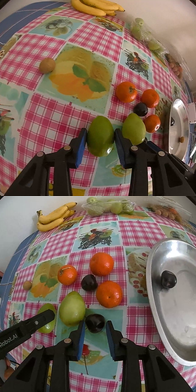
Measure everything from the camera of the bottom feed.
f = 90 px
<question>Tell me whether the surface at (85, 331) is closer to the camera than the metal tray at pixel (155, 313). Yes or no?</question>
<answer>no</answer>
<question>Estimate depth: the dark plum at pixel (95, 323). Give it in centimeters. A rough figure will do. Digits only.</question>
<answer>12</answer>
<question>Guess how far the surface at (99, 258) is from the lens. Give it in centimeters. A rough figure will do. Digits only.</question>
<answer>13</answer>
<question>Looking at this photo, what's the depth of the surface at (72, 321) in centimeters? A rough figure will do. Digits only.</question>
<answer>12</answer>
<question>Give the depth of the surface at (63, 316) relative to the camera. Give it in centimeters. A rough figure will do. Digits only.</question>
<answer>12</answer>
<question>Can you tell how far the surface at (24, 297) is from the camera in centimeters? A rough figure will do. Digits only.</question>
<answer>20</answer>
